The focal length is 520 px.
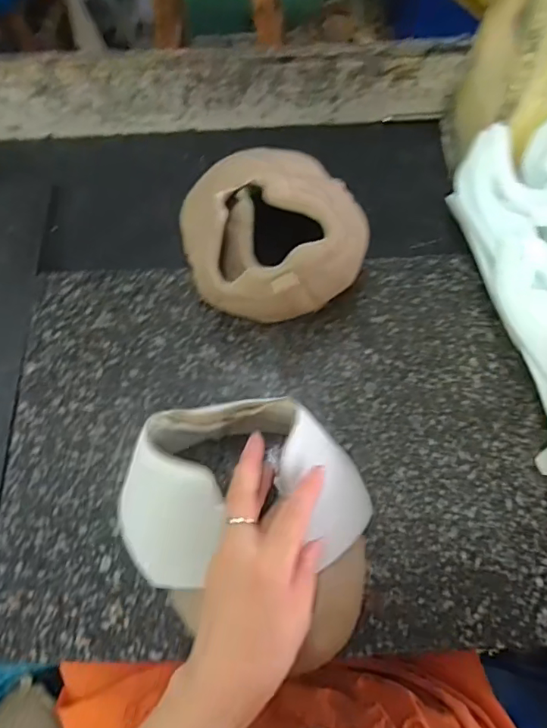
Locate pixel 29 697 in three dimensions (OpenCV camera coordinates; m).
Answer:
(-0.422, 0.576, 0.894)

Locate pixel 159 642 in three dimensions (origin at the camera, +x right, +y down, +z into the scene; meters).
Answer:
(-0.087, 0.214, 0.397)

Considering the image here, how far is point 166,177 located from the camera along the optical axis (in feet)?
1.956

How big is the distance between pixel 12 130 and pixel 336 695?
0.680m

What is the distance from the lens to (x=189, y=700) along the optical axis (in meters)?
0.303

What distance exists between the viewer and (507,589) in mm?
402

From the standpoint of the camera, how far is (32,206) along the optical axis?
554 millimetres

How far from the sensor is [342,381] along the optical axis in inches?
18.54

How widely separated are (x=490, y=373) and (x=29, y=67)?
1.782 ft

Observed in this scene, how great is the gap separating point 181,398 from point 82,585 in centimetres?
17.1

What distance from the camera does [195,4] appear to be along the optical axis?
145.7 cm

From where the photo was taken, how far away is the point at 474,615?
1.298 ft

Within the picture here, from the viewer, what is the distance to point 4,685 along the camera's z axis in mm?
902

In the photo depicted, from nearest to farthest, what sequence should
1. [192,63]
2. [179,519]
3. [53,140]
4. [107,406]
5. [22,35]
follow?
[179,519], [107,406], [192,63], [53,140], [22,35]

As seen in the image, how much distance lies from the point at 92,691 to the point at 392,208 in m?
0.599

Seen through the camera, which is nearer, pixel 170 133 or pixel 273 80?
pixel 273 80

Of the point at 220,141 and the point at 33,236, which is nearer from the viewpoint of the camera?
the point at 33,236

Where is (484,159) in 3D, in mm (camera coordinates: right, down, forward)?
(186, -181, 457)

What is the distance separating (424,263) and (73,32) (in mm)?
1297

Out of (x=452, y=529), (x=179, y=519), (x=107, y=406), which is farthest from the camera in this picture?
(x=107, y=406)

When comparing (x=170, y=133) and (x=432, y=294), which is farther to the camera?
(x=170, y=133)

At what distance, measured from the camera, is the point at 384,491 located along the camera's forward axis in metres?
0.433

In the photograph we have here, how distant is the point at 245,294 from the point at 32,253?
0.269 metres
